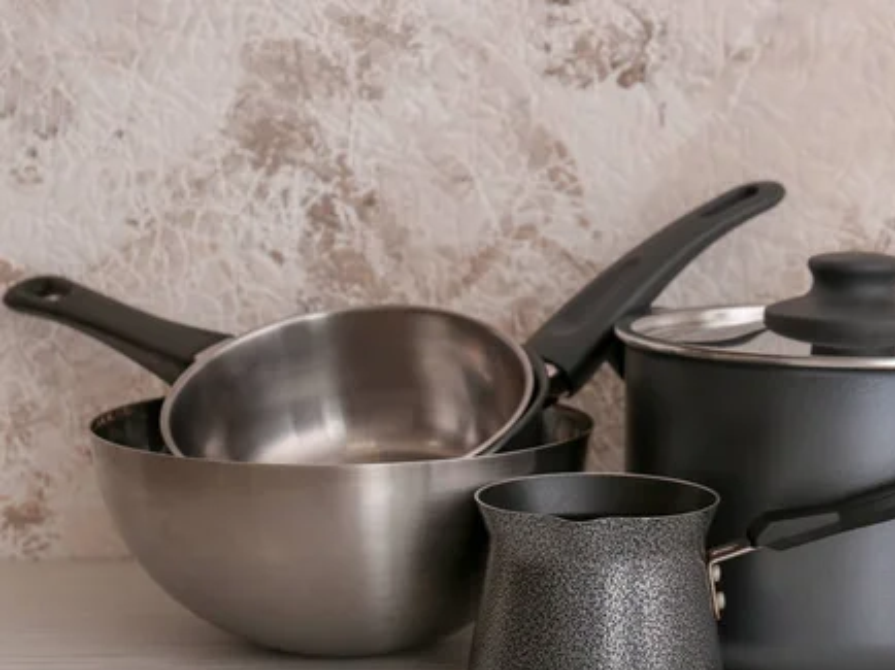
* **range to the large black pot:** 103.5 centimeters
